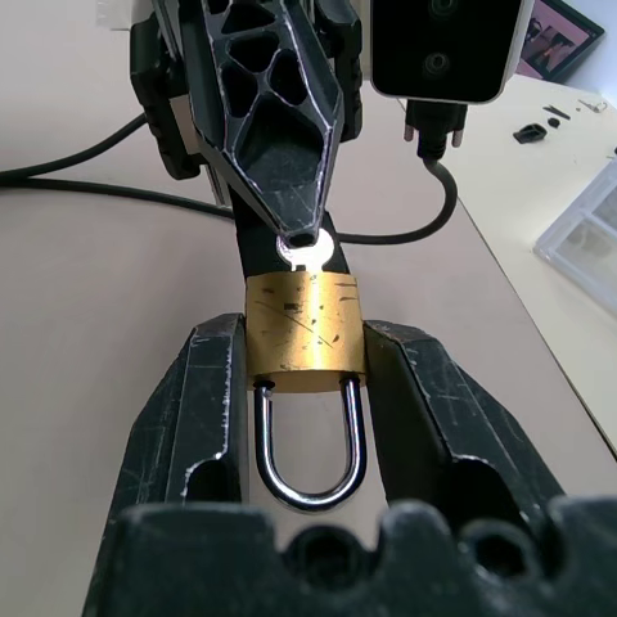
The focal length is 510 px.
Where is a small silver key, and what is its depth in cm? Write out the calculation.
Location: (311, 257)
Edges: (282, 257), (334, 248)
Size in pixels = sqrt((334 - 282)^2 + (257 - 248)^2) = 53 px
Real size ≈ 1.2 cm
Distance = focal length * real size / size in pixels = 510 * 1.2 / 53 = 11.5 cm
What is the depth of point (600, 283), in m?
0.358
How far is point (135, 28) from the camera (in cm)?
13.2
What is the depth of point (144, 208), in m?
0.284
